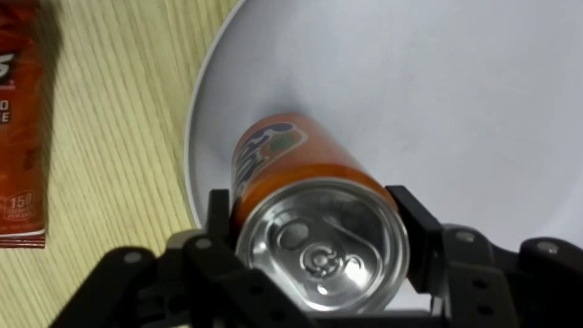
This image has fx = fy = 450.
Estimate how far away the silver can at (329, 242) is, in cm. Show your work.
True span: about 4.9 cm
Edge pixels: (269, 195), (395, 293)
Span in the image = sqrt((395 - 269)^2 + (293 - 195)^2) = 160 px
Depth = focal length * true span / span in the image = 450 * 4.9 / 160 = 13.8 cm
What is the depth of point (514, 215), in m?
0.271
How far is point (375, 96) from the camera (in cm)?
24.3
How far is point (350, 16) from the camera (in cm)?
22.8
